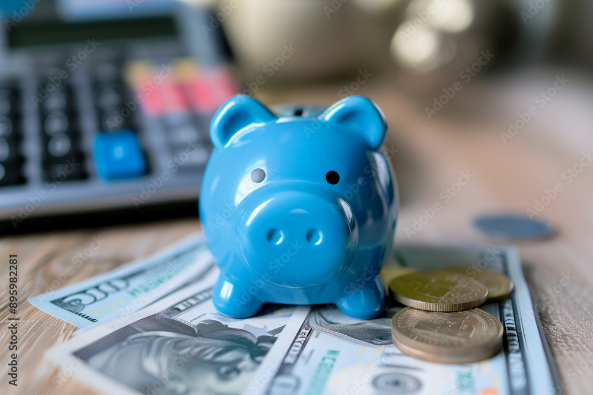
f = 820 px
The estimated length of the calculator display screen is 7.3 centimetres.
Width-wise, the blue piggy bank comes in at 4.8 centimetres.
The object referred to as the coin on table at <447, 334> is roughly 2.6 centimetres long.
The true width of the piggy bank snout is 2.8 centimetres.
